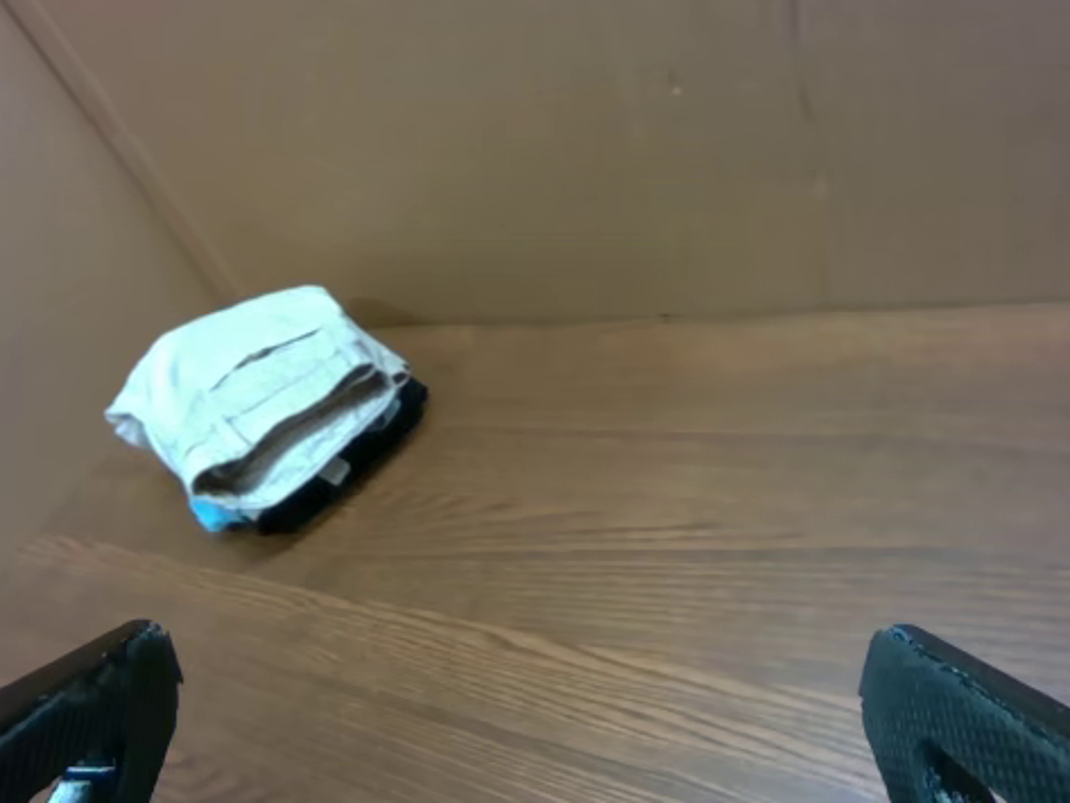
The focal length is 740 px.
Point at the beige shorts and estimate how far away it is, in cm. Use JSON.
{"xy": [259, 383], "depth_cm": 73.3}
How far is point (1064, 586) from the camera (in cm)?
45.6
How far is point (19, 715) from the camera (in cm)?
6.7
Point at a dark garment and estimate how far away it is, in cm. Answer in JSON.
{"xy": [358, 462], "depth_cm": 77.7}
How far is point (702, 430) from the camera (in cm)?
65.6
